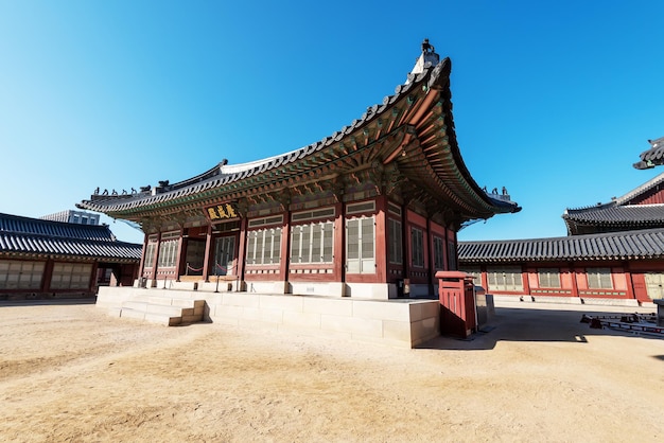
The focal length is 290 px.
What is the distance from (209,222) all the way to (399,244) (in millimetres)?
9388

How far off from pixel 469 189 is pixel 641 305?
18.0 m

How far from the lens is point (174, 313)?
33.7 ft

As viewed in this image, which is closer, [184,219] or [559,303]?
[184,219]

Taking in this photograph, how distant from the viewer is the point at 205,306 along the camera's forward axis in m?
11.0

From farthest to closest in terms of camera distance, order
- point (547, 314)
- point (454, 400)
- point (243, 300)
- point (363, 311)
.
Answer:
point (547, 314), point (243, 300), point (363, 311), point (454, 400)

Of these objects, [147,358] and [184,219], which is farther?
[184,219]

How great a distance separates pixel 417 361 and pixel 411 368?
1.52 ft

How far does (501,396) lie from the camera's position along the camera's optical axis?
421 centimetres

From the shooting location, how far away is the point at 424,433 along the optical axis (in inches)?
126

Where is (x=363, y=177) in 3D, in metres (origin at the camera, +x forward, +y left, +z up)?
(9.73, -1.04, 1.46)

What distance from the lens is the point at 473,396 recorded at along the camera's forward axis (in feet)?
13.8

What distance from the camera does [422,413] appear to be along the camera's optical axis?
12.1ft

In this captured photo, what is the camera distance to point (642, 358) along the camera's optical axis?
6441mm

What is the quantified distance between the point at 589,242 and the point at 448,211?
16.9 metres

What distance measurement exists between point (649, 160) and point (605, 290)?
1176cm

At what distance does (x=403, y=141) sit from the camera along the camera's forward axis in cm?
757

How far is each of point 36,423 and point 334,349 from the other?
5024mm

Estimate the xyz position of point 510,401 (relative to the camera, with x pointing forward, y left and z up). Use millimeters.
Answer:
(4074, -2482, -2496)

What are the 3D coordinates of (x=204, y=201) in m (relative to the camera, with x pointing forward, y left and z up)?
(13.85, 6.03, 0.93)

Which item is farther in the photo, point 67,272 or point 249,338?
point 67,272

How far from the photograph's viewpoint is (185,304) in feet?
35.9

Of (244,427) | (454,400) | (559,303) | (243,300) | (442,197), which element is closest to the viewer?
(244,427)
